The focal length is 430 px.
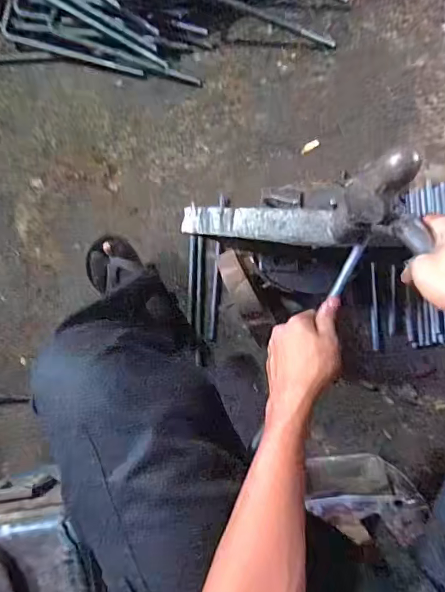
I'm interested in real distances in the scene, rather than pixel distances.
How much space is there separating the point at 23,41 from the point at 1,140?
23.9cm

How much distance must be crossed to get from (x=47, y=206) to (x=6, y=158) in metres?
0.164

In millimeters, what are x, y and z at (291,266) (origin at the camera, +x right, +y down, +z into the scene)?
(110, -48, 684)

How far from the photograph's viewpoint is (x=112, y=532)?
1.199ft

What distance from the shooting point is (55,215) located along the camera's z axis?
0.981 metres

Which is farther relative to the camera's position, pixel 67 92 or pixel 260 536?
pixel 67 92

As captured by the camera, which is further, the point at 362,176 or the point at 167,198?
the point at 167,198

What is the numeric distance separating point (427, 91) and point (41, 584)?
107.7 centimetres

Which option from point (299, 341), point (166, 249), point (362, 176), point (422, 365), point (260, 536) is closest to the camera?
point (260, 536)

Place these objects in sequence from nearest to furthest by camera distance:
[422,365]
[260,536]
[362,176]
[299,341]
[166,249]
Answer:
[260,536] → [362,176] → [299,341] → [422,365] → [166,249]

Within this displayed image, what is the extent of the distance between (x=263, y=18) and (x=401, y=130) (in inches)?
15.66

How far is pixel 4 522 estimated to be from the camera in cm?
53.3

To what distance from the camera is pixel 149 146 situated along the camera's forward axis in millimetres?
958

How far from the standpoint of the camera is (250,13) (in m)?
0.944

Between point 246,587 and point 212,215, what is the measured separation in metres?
0.404

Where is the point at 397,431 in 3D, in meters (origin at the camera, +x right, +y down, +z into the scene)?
(0.335, 0.260, 0.818)

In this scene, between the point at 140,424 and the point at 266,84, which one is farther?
the point at 266,84

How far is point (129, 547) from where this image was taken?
0.361m

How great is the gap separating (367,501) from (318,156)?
0.660m

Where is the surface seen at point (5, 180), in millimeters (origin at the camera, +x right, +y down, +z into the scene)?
(-510, -273, 1004)

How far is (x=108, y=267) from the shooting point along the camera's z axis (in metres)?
0.812

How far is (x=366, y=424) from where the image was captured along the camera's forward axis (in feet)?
2.711

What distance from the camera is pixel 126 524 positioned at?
362 millimetres
